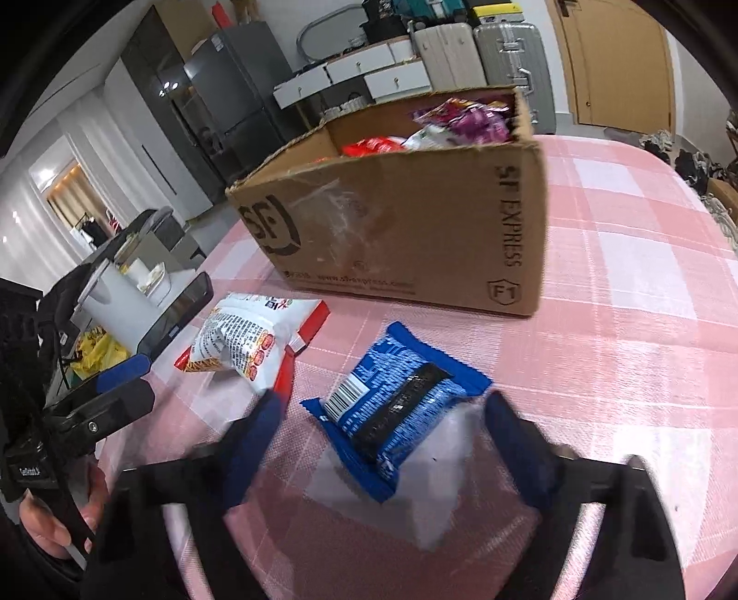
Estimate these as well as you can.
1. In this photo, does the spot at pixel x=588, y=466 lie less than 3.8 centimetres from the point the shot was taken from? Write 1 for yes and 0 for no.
0
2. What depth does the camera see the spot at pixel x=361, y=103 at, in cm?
139.8 centimetres
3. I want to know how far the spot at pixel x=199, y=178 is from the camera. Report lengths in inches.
86.5 inches
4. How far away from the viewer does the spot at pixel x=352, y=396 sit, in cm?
12.9 centimetres
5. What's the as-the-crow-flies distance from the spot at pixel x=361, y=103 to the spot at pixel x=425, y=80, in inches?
18.4 inches
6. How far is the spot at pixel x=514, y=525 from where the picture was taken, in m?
0.091 metres
